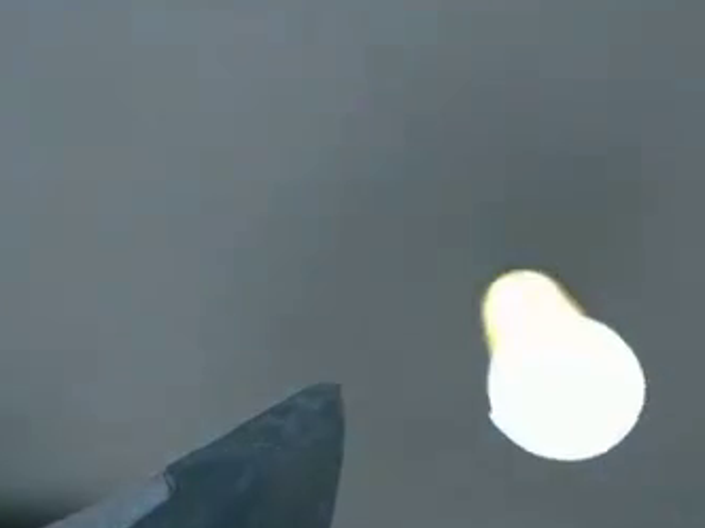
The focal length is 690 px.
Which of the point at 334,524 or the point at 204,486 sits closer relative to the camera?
the point at 204,486

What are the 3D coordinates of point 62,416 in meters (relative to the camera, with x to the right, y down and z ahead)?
(-0.073, 0.040, 0.190)

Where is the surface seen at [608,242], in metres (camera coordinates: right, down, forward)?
(0.065, -0.006, 0.168)

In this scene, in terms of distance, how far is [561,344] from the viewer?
116mm

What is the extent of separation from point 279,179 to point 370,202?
23 millimetres

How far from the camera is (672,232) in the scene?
0.166 meters

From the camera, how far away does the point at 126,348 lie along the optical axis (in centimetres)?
18.5

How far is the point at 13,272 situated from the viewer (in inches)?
7.28

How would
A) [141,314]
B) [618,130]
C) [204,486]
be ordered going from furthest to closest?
[141,314], [618,130], [204,486]

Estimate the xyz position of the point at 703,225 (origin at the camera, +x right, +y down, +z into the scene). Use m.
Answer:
(0.090, -0.010, 0.165)

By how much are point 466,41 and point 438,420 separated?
96 millimetres

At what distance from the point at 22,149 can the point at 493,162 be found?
11.2 cm

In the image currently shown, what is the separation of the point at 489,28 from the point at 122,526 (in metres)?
0.136

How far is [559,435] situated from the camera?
0.381 ft

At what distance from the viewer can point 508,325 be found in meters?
0.144

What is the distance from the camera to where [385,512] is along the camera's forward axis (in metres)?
0.187

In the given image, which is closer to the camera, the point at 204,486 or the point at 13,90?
the point at 204,486

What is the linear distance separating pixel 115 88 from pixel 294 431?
117mm

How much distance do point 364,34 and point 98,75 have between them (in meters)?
0.062

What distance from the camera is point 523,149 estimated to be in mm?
166

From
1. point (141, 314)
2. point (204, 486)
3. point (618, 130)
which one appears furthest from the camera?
point (141, 314)

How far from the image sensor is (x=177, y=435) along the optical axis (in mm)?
188

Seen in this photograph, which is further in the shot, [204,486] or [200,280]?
[200,280]
